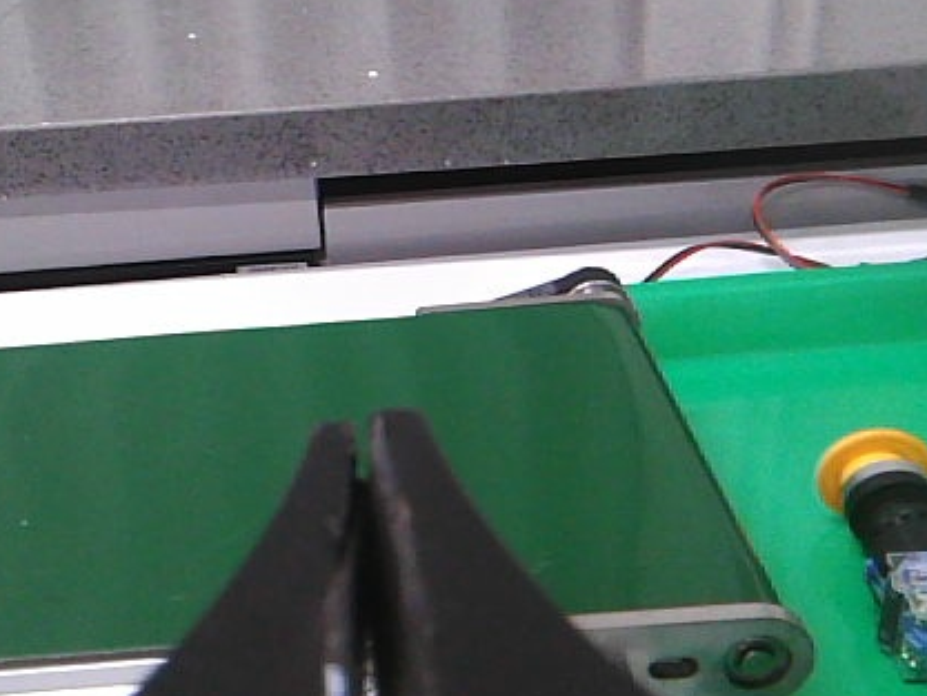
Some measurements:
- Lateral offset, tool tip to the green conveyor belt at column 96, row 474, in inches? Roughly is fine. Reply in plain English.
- The lateral move that lines the hand up with the green conveyor belt at column 96, row 474 is 3 in to the left.
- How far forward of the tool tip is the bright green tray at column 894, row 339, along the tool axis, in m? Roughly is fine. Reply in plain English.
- Moving straight along its axis, the tool tip reaches the level of the bright green tray at column 894, row 339 after 0.33 m.
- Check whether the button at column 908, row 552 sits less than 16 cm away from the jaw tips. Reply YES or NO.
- NO
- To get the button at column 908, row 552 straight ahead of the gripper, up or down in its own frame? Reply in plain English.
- To aim directly at the button at column 908, row 552, the end effector must shift, in its own frame, down.
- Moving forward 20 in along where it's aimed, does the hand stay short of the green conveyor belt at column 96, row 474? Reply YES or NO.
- NO
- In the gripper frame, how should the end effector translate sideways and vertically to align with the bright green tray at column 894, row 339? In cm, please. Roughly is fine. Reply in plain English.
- In the gripper's own frame, pointing the fingers straight at the bright green tray at column 894, row 339 calls for a shift of 23 cm to the right and 15 cm down.
